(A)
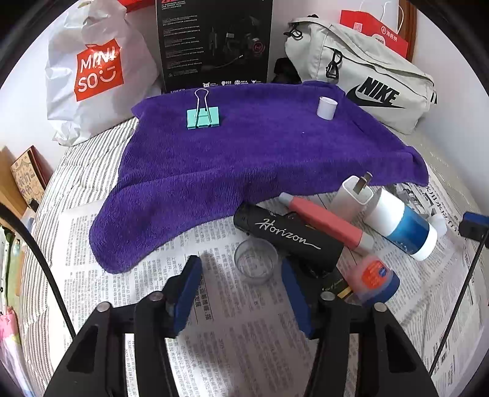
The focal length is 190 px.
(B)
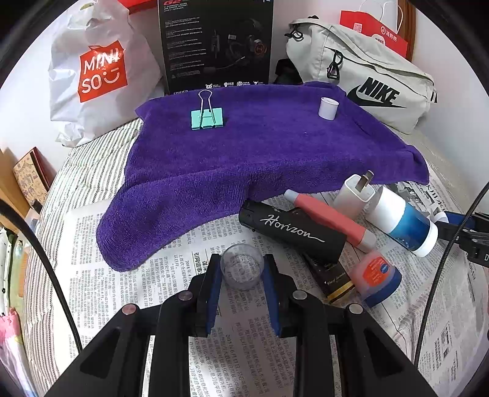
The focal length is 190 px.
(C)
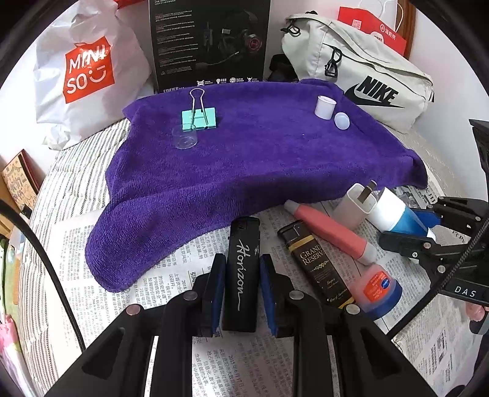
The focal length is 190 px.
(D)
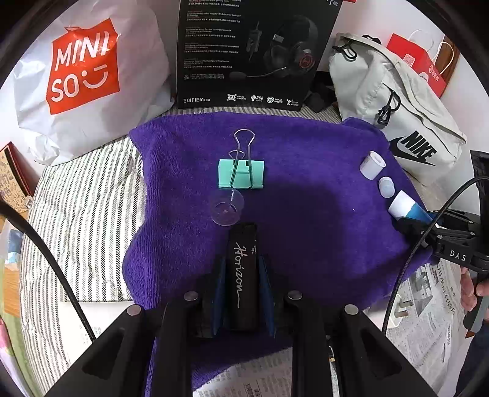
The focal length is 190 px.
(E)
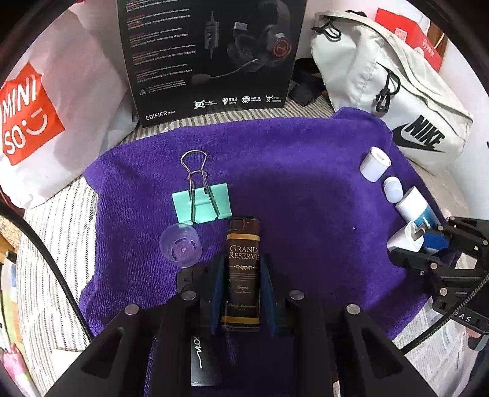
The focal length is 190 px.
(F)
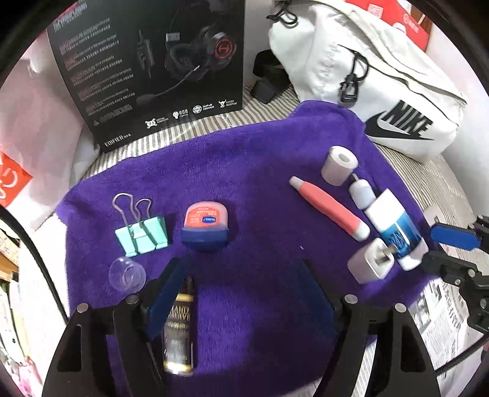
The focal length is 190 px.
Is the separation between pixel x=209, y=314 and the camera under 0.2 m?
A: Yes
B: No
A
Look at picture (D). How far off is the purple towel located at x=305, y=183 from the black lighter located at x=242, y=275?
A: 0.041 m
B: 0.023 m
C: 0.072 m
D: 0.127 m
D
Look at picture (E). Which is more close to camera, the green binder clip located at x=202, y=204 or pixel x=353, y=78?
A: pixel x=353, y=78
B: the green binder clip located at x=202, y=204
B
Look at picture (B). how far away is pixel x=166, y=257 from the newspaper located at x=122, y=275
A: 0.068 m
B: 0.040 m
B
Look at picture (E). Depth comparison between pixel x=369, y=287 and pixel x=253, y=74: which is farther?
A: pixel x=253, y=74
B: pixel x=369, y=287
A
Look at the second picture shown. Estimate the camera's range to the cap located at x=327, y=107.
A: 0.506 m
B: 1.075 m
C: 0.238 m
C
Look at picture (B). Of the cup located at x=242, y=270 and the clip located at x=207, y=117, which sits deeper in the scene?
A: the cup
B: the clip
B
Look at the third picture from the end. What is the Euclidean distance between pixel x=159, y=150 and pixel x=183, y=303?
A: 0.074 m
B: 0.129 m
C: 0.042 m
B
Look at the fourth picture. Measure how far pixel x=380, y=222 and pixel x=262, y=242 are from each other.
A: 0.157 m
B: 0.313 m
A
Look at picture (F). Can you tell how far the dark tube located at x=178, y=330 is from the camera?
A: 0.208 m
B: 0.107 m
B
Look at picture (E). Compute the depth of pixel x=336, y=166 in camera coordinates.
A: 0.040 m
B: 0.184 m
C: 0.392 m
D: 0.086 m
B
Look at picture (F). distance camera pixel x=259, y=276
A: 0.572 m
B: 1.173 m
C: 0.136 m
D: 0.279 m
C
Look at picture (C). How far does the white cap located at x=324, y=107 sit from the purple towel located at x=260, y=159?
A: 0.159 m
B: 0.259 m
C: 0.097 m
A
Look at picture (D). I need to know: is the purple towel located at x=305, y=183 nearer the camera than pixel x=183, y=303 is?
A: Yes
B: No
B
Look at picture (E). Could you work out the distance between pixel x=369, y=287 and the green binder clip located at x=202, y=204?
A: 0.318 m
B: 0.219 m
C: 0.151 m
C
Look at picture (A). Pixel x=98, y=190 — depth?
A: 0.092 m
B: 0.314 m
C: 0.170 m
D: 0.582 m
C
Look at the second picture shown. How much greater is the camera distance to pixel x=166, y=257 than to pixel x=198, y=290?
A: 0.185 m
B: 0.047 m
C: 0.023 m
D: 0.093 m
B
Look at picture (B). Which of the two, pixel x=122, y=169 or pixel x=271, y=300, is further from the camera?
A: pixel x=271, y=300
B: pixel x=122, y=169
B
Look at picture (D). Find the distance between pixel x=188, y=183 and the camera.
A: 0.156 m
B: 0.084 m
A
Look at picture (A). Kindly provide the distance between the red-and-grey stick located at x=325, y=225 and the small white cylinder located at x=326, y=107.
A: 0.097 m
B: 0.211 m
B
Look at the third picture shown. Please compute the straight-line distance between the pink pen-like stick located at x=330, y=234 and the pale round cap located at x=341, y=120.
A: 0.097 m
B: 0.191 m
B
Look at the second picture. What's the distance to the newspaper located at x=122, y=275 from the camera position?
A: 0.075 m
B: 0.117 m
B
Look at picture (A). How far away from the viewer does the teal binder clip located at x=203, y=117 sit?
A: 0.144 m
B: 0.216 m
B
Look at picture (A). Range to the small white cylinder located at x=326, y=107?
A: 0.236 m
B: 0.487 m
A
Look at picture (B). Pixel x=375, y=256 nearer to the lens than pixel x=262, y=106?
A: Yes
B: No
A
